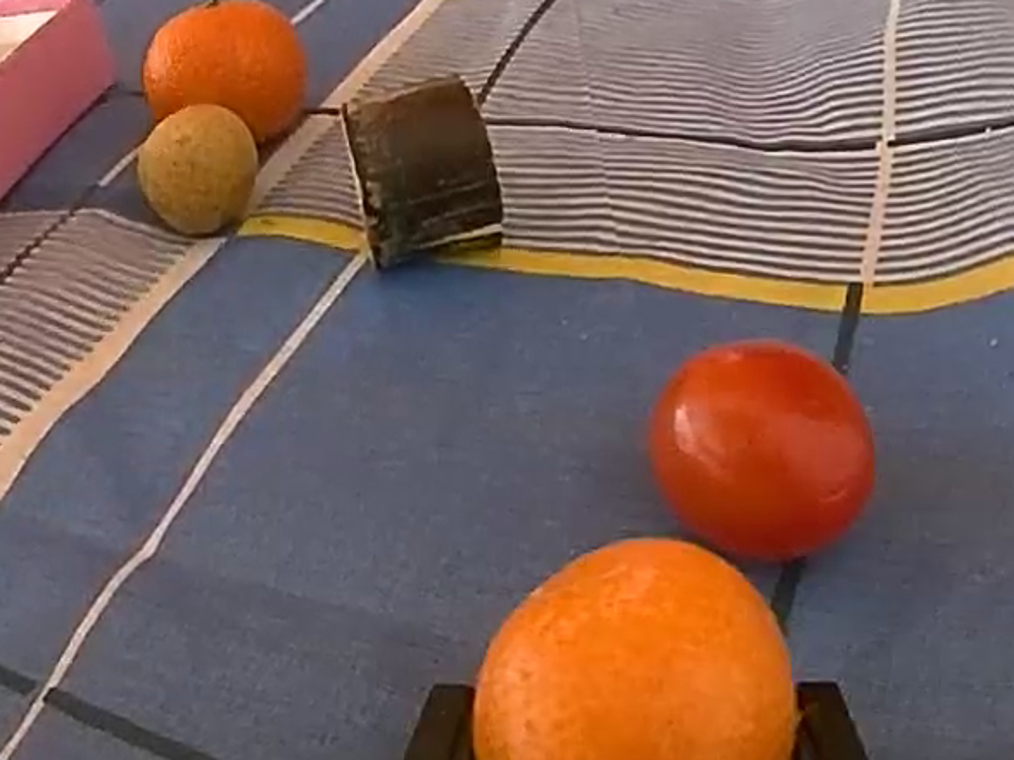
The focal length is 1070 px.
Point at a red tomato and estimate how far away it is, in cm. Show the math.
Location: (762, 448)
Opposite edges: (650, 449), (871, 449)
Size in pixels = 871 − 650 = 221 px
Physical size ≈ 2.8 cm
Depth = focal length × physical size / size in pixels = 1070 × 2.8 / 221 = 13.6 cm
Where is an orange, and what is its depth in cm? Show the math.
Location: (638, 696)
Opposite edges: (474, 715), (795, 715)
Size in pixels = 795 − 474 = 321 px
Physical size ≈ 3.2 cm
Depth = focal length × physical size / size in pixels = 1070 × 3.2 / 321 = 10.7 cm
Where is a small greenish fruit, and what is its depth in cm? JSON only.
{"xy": [197, 166], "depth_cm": 19.8}
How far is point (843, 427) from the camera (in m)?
0.132
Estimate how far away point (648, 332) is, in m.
0.175
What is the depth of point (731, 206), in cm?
19.9
